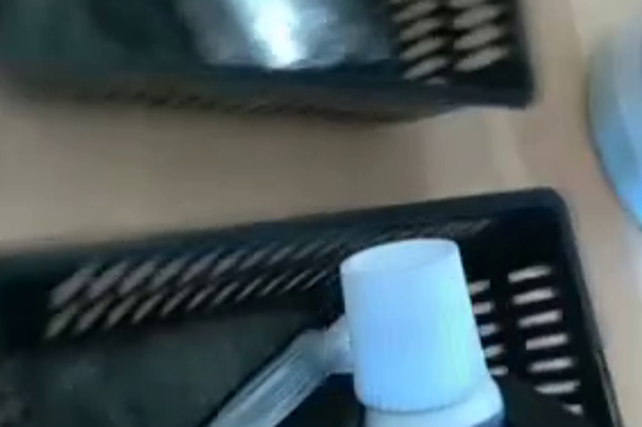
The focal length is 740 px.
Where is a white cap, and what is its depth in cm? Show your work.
Position in the image: (404, 321)
Edge pixels: (351, 338), (474, 313)
Size in pixels = √((474 − 351)² + (338 − 313)²) = 126 px
True size ≈ 1.5 cm
Depth = focal length × true size / size in pixels = 740 × 1.5 / 126 = 8.8 cm
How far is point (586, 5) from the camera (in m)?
0.313
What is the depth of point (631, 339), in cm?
29.0
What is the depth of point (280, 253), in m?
0.177
